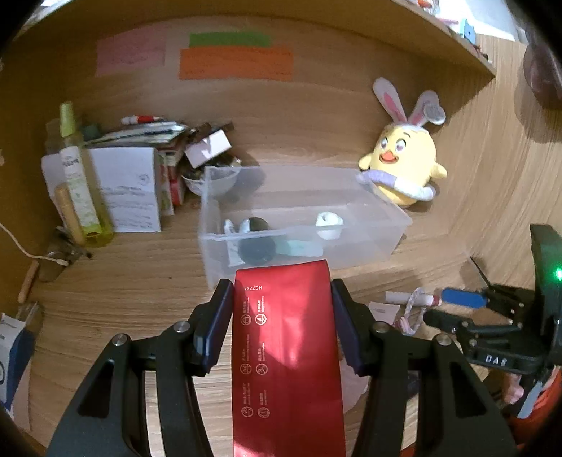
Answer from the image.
**Question:** Distance from camera to the yellow chick plush @ (405, 161) minus distance to the flat red packet @ (288, 356): what is it in mm?
**Answer:** 264 millimetres

**Question:** Distance from camera to the spot at pixel (377, 158) minus distance to the spot at pixel (172, 158): what is it in mm?
**Answer:** 124 millimetres

**Question:** Distance from camera to the spot at pixel (224, 112) minus distance to the white box @ (126, 190): what is it in mm?
**Answer:** 108 millimetres

**Question:** closer one? the spot at pixel (100, 271) / the spot at pixel (338, 175)
**Answer:** The spot at pixel (100, 271)

**Question:** what is distance of the spot at pixel (307, 396) to the camera
Use mm.
**Answer:** 81 millimetres

